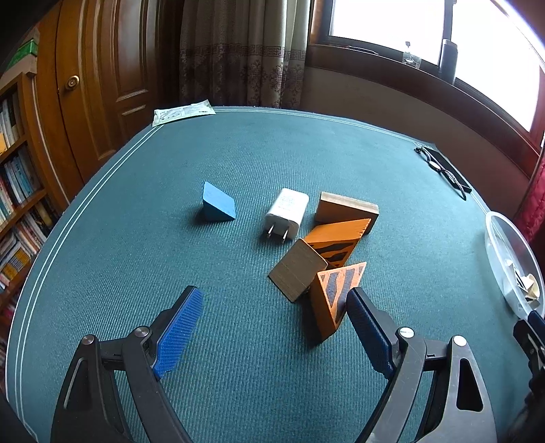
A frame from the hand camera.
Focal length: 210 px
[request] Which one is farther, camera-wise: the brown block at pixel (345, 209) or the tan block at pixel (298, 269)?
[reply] the brown block
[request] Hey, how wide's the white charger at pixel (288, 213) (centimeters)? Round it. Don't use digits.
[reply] three centimetres
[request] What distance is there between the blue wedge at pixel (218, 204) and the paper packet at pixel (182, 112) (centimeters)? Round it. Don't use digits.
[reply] thirty-seven centimetres
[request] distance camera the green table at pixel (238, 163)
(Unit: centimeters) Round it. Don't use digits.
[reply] twenty-seven centimetres
